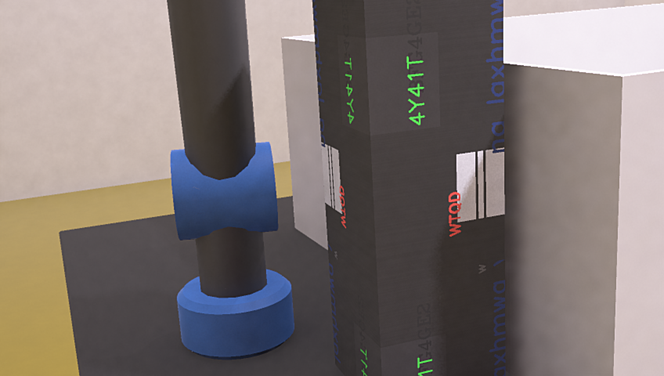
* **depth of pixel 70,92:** 372.4 centimetres
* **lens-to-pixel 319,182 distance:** 65.8 centimetres
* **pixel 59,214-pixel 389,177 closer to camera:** Pixel 389,177
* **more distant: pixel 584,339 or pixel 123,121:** Pixel 123,121
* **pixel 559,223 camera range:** 38.5 centimetres
